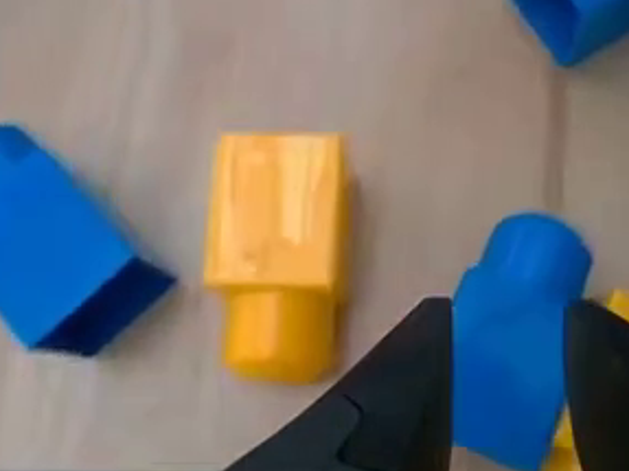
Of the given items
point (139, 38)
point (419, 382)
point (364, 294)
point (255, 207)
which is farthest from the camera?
point (139, 38)

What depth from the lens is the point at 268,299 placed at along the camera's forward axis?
0.168 metres

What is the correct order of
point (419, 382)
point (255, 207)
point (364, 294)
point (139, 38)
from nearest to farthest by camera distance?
point (419, 382)
point (255, 207)
point (364, 294)
point (139, 38)

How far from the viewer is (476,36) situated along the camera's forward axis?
20.8 cm

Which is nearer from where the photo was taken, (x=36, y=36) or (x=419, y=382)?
(x=419, y=382)

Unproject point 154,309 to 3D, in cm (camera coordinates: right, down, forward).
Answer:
(-4.2, 2.0, 20.2)

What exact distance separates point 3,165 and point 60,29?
0.196ft

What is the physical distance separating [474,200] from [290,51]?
71mm

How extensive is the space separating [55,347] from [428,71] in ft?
0.405

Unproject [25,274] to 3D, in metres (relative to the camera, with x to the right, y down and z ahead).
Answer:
(-0.064, 0.009, 0.174)

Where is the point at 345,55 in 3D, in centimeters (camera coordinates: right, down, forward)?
(1.0, -5.4, 21.2)

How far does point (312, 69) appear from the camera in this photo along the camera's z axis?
0.212 metres

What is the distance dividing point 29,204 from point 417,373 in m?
0.128

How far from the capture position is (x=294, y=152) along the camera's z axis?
6.84 inches

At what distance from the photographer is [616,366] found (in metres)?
0.076

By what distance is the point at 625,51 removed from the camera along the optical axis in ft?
0.659

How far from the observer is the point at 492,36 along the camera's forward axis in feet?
0.681

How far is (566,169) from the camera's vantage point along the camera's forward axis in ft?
0.641

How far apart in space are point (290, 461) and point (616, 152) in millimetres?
165

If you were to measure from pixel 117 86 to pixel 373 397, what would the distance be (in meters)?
0.169

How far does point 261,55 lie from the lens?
0.215 m

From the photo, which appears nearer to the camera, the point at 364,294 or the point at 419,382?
the point at 419,382

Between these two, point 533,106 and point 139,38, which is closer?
point 533,106
